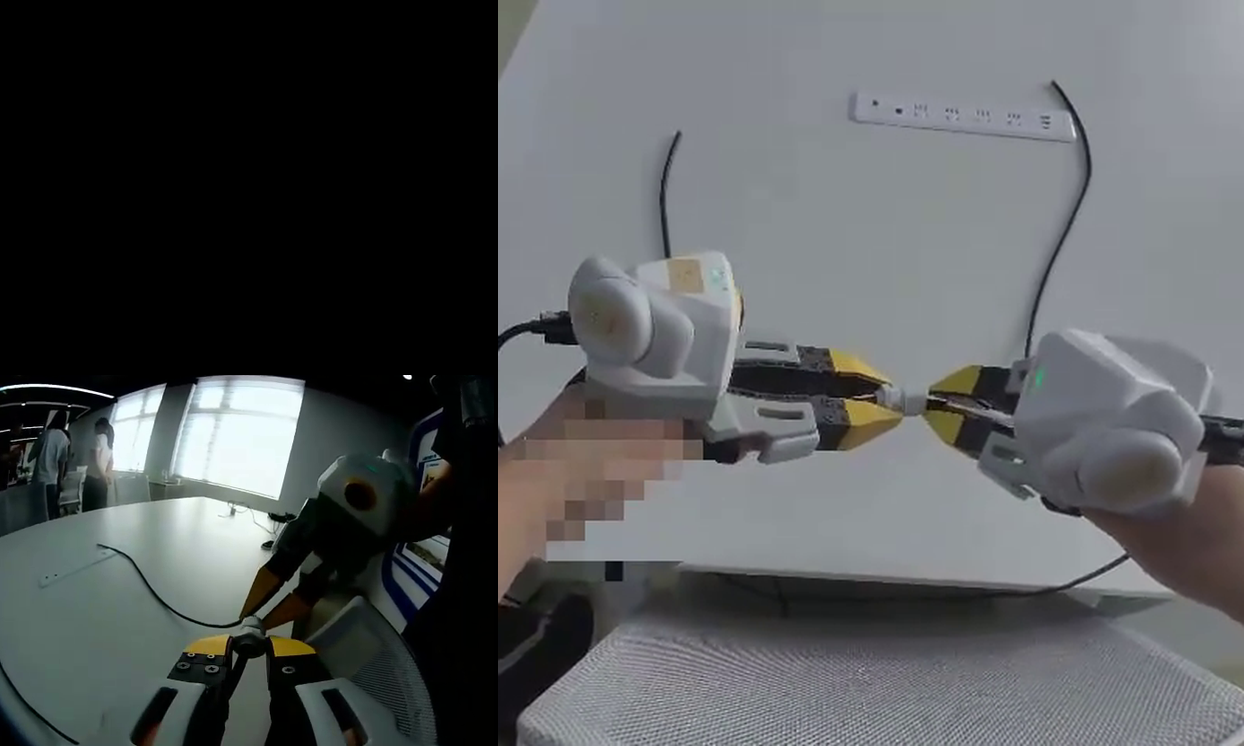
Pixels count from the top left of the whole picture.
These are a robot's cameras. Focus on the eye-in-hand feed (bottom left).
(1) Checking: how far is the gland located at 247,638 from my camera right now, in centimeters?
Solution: 10.7
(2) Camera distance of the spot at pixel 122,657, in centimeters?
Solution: 23.6
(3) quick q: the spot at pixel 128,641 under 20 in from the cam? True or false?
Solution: true
